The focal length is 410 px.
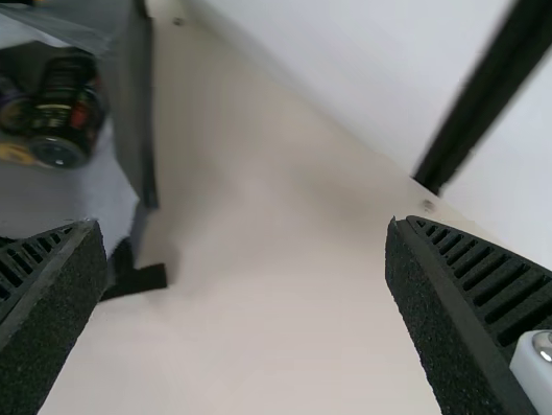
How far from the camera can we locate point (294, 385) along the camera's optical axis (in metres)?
0.38

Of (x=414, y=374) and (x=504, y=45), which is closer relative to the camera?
(x=504, y=45)

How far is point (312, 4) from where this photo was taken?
0.41m

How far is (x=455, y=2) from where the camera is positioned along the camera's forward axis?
305 millimetres

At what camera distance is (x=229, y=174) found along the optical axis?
48.3cm

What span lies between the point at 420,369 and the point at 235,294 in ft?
0.63

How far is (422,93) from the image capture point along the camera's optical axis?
0.39m

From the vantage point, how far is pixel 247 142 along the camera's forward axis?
0.50m

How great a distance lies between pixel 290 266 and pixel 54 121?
11.74 inches

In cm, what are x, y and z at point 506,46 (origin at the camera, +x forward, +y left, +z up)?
(29.9, -17.1, 11.9)

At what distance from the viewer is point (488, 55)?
31.5cm

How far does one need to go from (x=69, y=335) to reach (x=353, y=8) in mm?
375

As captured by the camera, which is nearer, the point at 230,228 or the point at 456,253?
the point at 456,253

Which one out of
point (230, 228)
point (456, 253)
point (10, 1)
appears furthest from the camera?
point (230, 228)

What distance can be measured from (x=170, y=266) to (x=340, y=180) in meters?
0.21

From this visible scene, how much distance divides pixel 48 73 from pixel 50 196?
0.471 feet

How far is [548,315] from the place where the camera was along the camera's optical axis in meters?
0.07

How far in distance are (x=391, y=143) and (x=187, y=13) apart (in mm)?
366

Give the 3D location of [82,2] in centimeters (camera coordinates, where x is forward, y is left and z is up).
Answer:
(30.3, 14.5, 15.3)

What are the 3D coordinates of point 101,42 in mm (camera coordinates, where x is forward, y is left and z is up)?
(249, 107, 101)

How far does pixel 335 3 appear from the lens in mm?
390

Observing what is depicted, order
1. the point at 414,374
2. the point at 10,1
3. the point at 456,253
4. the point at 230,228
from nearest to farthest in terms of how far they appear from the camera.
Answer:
the point at 456,253 → the point at 10,1 → the point at 414,374 → the point at 230,228
